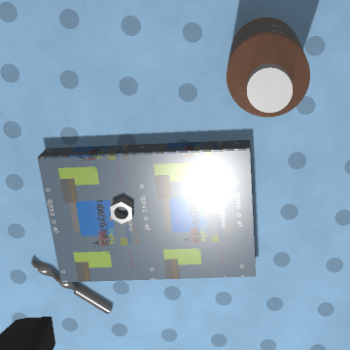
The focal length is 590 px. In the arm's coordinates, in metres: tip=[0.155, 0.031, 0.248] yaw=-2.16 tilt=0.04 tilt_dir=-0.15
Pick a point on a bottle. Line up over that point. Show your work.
Bottle: at (267, 68)
Spot straight below the gripper: (262, 47)
Gap right in the image ≈ 0.003 m
Gap up in the image ≈ -0.008 m
Image right, in the arm's axes = (cos(yaw), sin(yaw)) = (cos(-2.16), sin(-2.16)) = (-0.556, -0.831)
Image up, in the arm's axes = (-sin(yaw), cos(yaw)) = (0.831, -0.556)
Move = gap right × image right + gap up × image up = 0.003 × (-0.556, -0.831) + (-0.008) × (0.831, -0.556) = (-0.008, 0.002) m
Goal = tip + move = (0.155, 0.031) + (-0.008, 0.002) = (0.147, 0.033) m
Distance to move = √((-0.008)² + 0.002²) = 0.008 m
Lined up already (within 0.02 m)? 0.008 < 0.02, so yes
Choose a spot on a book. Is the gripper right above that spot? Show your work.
Book: at (169, 215)
Spot straight below the gripper: (262, 47)
Gap right in the image ≈ -0.079 m
Gap up in the image ≈ -0.167 m
Image right, in the arm's axes = (cos(yaw), sin(yaw)) = (cos(-2.16), sin(-2.16)) = (-0.556, -0.831)
Image up, in the arm's axes = (-sin(yaw), cos(yaw)) = (0.831, -0.556)
Move = gap right × image right + gap up × image up = -0.079 × (-0.556, -0.831) + (-0.167) × (0.831, -0.556) = (-0.095, 0.159) m
Goal = tip + move = (0.155, 0.031) + (-0.095, 0.159) = (0.060, 0.190) m
Distance to move = √((-0.095)² + 0.159²) = 0.185 m
Lined up (within 0.02 m)? 0.185 ≥ 0.02, so no
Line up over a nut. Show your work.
Nut: at (119, 216)
Spot straight below the gripper: (262, 47)
Gap right in the image ≈ -0.123 m
Gap up in the image ≈ -0.167 m
Image right, in the arm's axes = (cos(yaw), sin(yaw)) = (cos(-2.16), sin(-2.16)) = (-0.556, -0.831)
Image up, in the arm's axes = (-sin(yaw), cos(yaw)) = (0.831, -0.556)
Move = gap right × image right + gap up × image up = -0.123 × (-0.556, -0.831) + (-0.167) × (0.831, -0.556) = (-0.070, 0.195) m
Goal = tip + move = (0.155, 0.031) + (-0.070, 0.195) = (0.085, 0.226) m
Distance to move = √((-0.070)² + 0.195²) = 0.207 m
Lined up already (within 0.02 m)? 0.207 ≥ 0.02, so no
